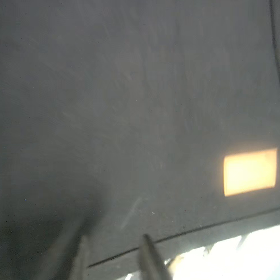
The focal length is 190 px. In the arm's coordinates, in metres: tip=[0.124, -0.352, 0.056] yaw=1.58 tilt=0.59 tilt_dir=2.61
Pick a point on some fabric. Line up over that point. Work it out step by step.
Fabric: at (113, 89)
Going straight down, the gripper lands at: (95, 216)
Error right in the picture ≈ 0.011 m
Error up in the picture ≈ 0.082 m
Picture right, in the arm's axes = (cos(yaw), sin(yaw)) = (cos(1.58), sin(1.58)) = (-0.009, 1.000)
Picture up, in the arm's axes = (-sin(yaw), cos(yaw)) = (-1.000, -0.009)
Move = error right × picture right + error up × picture up = 0.011 × (-0.009, 1.000) + 0.082 × (-1.000, -0.009) = (-0.082, 0.010) m
Goal = tip + move = (0.124, -0.352) + (-0.082, 0.010) = (0.042, -0.342) m
Length of the move = √((-0.082)² + 0.010²) = 0.083 m
Lined up before moving (within 0.02 m)? 0.083 ≥ 0.02, so no
